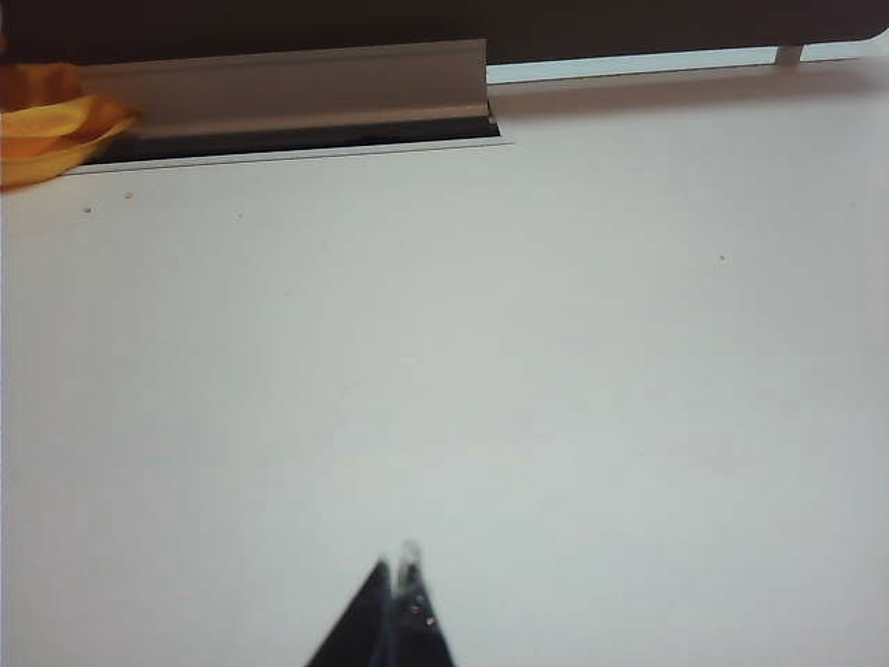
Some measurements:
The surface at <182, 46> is 0.060 metres above the work surface.
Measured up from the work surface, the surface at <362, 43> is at 0.052 metres.
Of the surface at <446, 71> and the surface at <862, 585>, the surface at <862, 585> is lower.
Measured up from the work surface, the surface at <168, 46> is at 0.061 metres.
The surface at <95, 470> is 0.000 metres above the work surface.
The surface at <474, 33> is 0.053 metres above the work surface.
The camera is 0.201 metres above the work surface.
